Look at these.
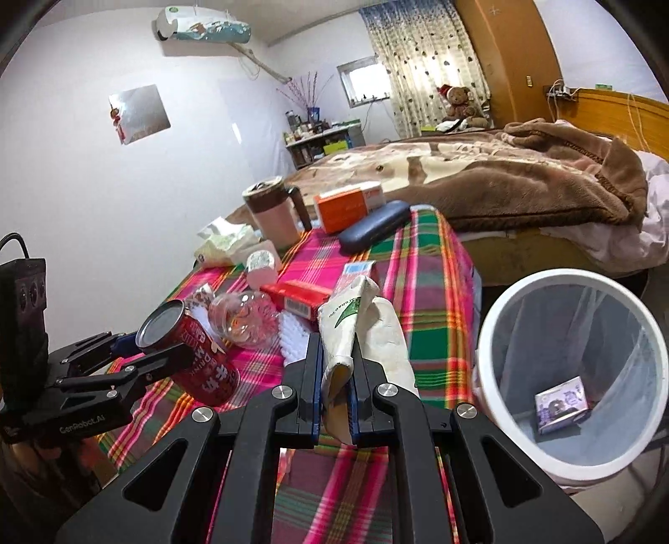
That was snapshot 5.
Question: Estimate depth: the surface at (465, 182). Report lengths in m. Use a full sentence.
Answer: Looking through the camera, the surface at (465, 182) is about 0.578 metres away.

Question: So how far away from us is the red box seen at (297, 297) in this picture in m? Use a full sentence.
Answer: Looking through the camera, the red box seen at (297, 297) is about 0.285 metres away.

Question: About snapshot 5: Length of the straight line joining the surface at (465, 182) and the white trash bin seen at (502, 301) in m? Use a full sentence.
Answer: From the surface at (465, 182) to the white trash bin seen at (502, 301) it is 0.483 metres.

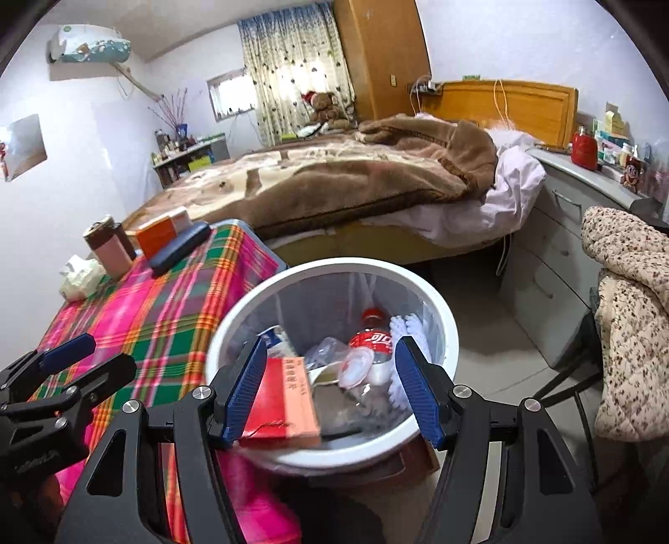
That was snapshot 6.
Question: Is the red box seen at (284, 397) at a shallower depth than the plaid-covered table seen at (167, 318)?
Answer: yep

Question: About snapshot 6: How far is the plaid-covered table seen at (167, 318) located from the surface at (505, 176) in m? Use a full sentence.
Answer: The plaid-covered table seen at (167, 318) and the surface at (505, 176) are 0.782 metres apart.

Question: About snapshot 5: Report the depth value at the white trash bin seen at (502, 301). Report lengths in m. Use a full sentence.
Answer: Along the camera's viewing axis, the white trash bin seen at (502, 301) is 0.223 metres out.

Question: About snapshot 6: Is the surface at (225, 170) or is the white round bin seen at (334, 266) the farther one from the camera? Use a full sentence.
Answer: Of the two, the surface at (225, 170) and the white round bin seen at (334, 266), the farther is the surface at (225, 170).

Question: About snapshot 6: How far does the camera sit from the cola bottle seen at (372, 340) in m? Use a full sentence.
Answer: The depth of the cola bottle seen at (372, 340) is 0.264 metres.

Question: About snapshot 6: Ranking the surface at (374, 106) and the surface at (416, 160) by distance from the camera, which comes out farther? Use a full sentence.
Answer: Between the surface at (374, 106) and the surface at (416, 160), the one lying at greater depth is the surface at (374, 106).

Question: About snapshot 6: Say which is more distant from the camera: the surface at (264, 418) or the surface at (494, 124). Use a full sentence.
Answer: Ranking the surface at (264, 418) and the surface at (494, 124) by depth, the farther comes out as the surface at (494, 124).

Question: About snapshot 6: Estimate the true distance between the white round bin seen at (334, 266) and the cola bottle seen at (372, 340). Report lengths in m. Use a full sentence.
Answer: The actual distance between the white round bin seen at (334, 266) and the cola bottle seen at (372, 340) is close to 0.106 metres.

